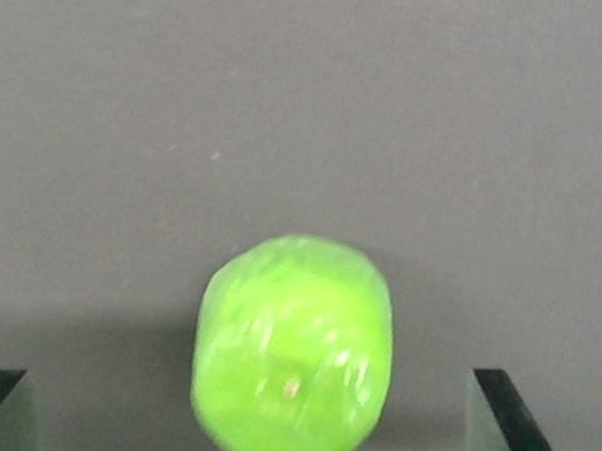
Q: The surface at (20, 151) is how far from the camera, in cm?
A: That's 28.3cm.
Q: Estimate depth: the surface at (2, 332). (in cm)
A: It's roughly 29.7cm from the lens.
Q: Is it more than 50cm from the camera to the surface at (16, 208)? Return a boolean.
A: false
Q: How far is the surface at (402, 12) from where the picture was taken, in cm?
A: That's 27.3cm.
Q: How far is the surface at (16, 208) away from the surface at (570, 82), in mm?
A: ~220mm
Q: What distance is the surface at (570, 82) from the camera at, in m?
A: The camera is 0.278m from the surface at (570, 82).
